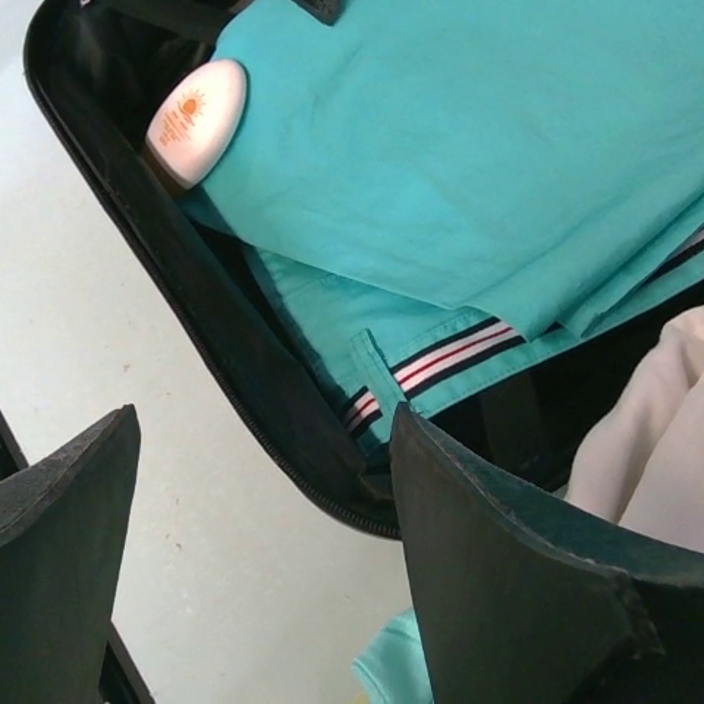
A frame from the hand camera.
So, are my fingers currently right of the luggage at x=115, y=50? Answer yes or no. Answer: Yes.
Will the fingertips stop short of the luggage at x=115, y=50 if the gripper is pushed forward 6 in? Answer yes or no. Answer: Yes.
